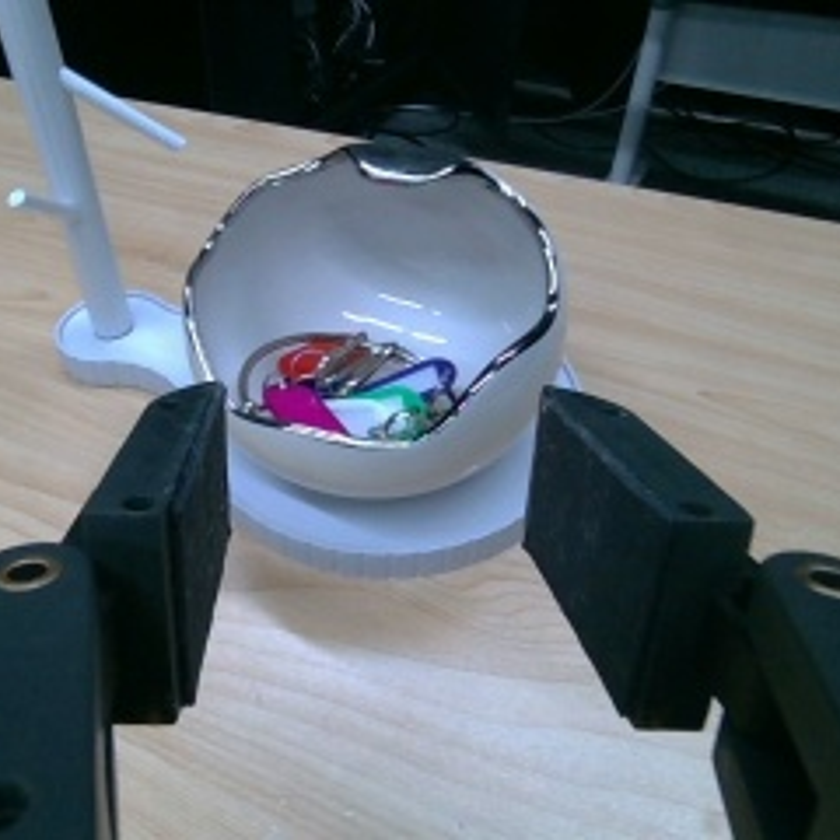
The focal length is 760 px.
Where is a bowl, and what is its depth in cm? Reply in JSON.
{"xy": [376, 320], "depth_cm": 32.1}
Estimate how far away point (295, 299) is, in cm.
31.9
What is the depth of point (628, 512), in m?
0.08
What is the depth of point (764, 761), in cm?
6.5
